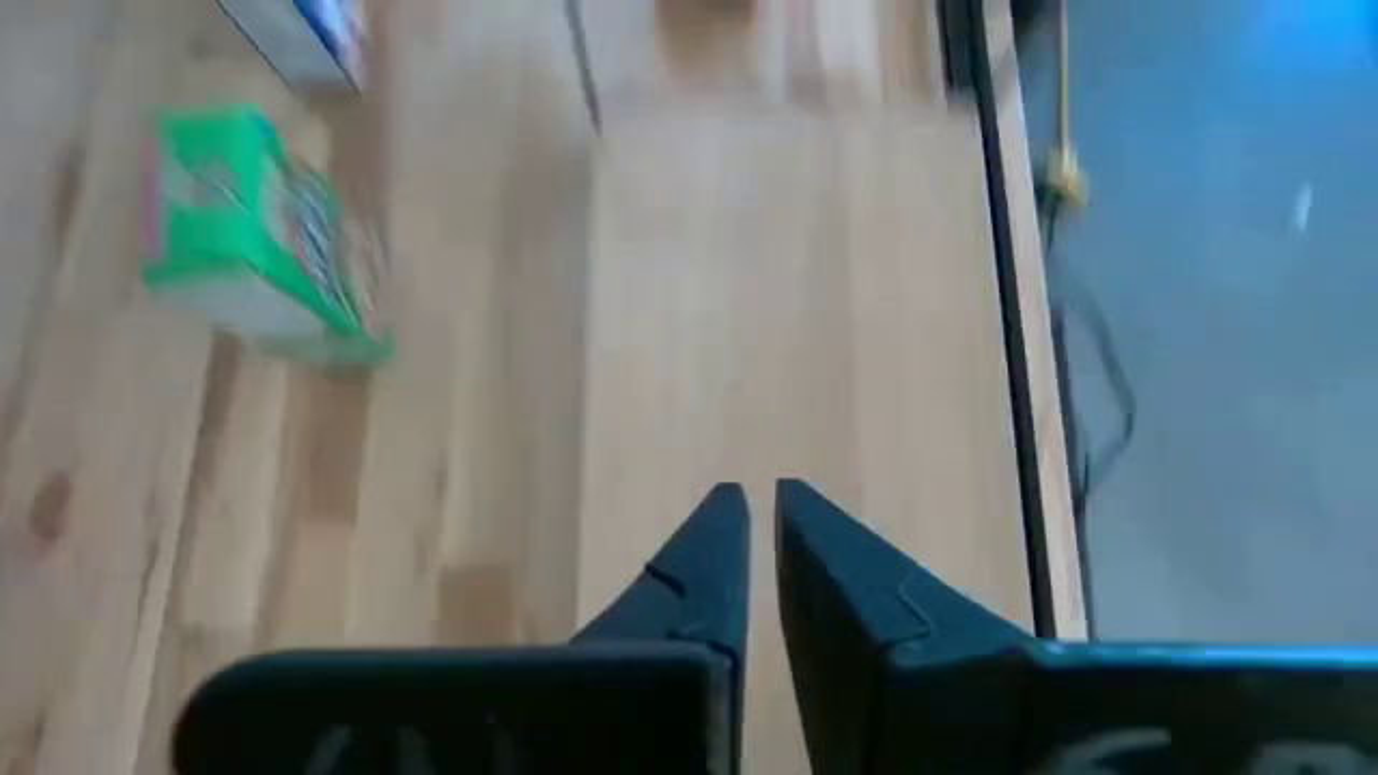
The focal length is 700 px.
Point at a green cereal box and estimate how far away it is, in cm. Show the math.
Position in the image: (265, 259)
Edge pixels: (264, 342), (278, 138)
Apparent size = √((278 − 264)² + (342 − 138)²) = 204 px
Physical size ≈ 8.4 cm
Depth = focal length × physical size / apparent size = 700 × 8.4 / 204 = 28.8 cm
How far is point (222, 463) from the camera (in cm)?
35.1
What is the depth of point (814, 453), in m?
0.316
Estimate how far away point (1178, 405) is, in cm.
126.7
